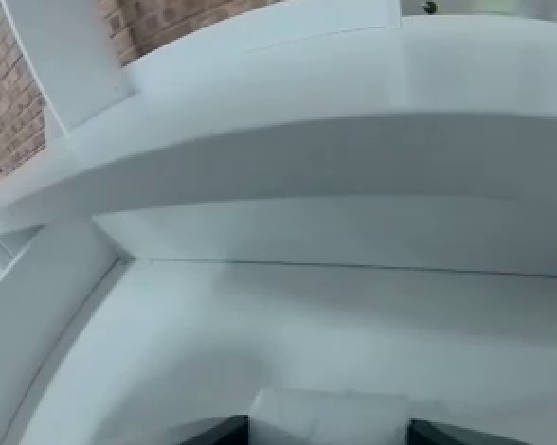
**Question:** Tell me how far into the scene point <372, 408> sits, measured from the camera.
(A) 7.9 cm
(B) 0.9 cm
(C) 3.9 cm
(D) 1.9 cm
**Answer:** A

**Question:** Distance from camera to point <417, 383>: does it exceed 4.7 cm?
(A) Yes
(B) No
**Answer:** A

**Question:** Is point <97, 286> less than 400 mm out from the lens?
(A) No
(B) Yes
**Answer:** B

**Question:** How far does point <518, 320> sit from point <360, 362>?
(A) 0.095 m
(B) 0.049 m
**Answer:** A

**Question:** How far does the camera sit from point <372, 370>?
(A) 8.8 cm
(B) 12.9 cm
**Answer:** B

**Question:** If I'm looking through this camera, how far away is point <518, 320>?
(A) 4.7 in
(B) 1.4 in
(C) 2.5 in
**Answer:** A

